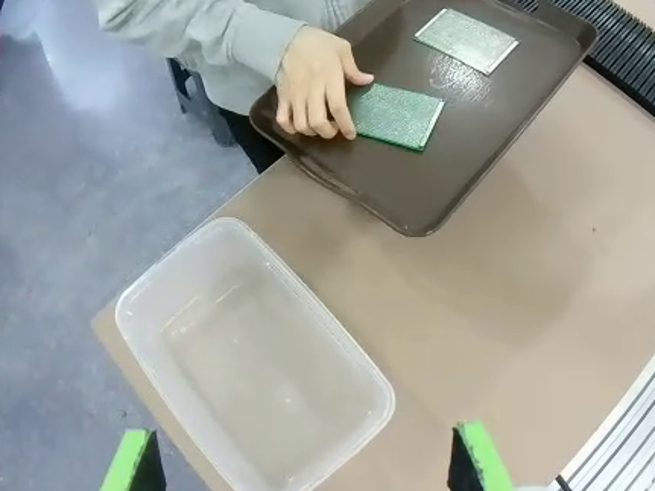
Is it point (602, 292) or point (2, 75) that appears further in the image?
point (2, 75)

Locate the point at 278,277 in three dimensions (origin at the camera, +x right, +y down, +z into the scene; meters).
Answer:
(-0.066, 0.043, 0.741)

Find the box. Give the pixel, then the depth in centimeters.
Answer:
(131,315), 66.2 centimeters

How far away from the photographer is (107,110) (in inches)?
79.57

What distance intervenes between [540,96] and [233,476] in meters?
0.561

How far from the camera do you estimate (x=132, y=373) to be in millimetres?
712

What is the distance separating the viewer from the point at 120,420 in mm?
1546

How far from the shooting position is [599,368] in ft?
2.166

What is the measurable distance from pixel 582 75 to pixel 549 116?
122mm

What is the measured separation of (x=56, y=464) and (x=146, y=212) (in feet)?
2.967

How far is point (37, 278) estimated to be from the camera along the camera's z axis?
175.2 cm

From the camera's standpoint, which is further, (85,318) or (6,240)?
(6,240)

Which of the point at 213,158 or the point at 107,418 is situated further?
the point at 213,158

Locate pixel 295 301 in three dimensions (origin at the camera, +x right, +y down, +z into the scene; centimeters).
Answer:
(-4.2, 7.5, 72.6)

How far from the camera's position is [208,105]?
1.781 m

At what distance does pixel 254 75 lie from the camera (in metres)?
0.769

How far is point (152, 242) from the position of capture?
5.836 ft

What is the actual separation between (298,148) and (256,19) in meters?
0.165
